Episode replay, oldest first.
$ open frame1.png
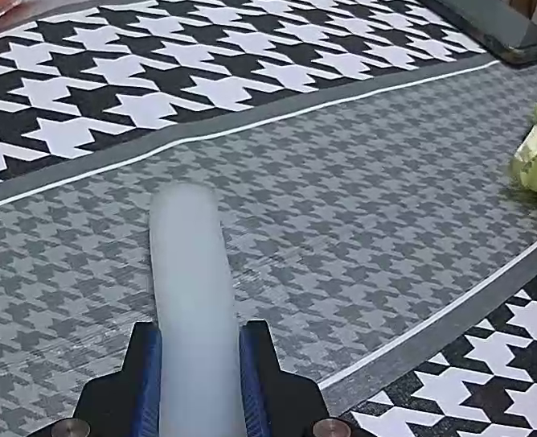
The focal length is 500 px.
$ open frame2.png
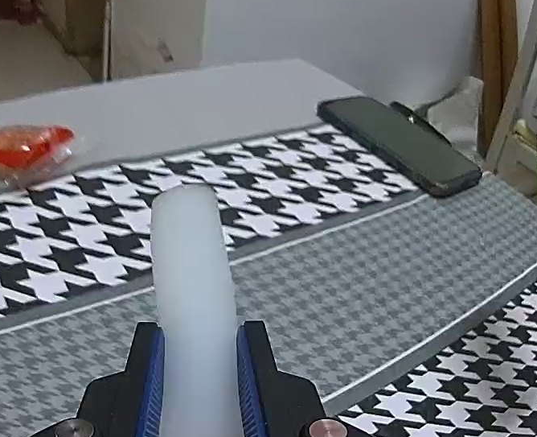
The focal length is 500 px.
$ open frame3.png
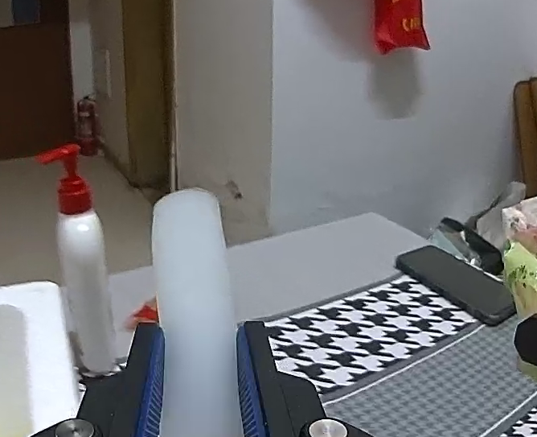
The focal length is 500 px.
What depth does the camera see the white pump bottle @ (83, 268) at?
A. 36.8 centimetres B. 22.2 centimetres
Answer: A
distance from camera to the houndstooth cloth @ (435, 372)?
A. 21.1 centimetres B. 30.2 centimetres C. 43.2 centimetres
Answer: C
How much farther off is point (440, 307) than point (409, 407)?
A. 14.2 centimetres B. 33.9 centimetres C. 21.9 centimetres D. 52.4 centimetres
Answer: A
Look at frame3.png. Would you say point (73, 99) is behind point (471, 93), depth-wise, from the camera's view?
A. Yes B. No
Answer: A
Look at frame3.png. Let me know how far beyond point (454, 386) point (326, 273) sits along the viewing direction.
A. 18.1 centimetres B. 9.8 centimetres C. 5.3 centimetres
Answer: A
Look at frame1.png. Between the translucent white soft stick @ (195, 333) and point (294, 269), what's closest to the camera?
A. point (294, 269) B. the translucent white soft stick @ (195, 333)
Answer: B
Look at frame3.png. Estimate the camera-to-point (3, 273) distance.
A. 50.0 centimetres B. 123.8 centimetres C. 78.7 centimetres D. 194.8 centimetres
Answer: D
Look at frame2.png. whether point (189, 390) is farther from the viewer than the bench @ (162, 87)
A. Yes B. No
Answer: B
